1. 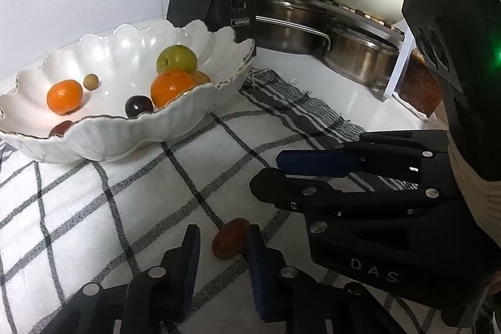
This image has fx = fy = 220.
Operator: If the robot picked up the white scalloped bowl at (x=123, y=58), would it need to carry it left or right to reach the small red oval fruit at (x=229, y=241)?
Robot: right
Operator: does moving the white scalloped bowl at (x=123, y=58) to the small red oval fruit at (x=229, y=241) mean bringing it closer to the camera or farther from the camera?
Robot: closer
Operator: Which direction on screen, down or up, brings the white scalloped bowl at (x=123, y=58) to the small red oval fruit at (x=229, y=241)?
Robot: down
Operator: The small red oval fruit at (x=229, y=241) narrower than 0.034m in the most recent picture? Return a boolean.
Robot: true
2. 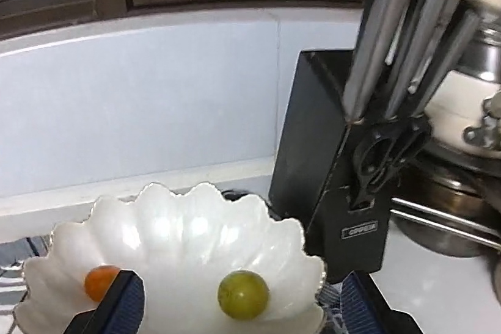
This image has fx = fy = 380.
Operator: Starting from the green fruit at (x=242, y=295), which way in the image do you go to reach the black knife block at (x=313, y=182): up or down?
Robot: up
